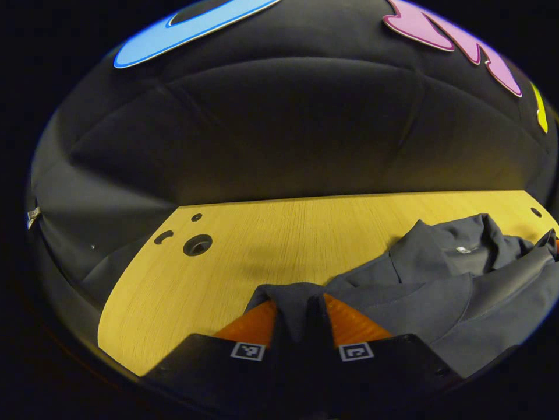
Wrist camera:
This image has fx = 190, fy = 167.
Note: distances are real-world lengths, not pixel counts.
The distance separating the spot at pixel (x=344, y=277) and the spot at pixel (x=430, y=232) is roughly 0.135 m.
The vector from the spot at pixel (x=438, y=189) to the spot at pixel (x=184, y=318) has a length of 0.483 m.
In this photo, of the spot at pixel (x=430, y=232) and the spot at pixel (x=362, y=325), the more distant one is the spot at pixel (x=430, y=232).
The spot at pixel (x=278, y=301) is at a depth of 0.124 m.
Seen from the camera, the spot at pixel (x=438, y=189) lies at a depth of 0.277 m.
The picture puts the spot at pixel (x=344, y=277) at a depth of 0.181 m.
